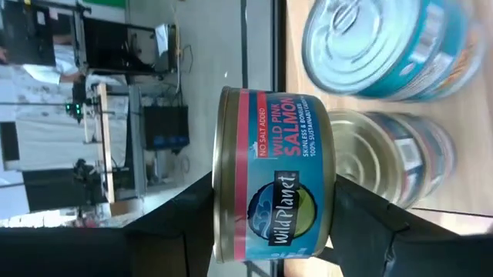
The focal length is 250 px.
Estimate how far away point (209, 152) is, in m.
2.43
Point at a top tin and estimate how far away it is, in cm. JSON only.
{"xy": [358, 33], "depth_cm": 15.4}
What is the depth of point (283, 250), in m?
0.09
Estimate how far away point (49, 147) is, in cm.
348.5
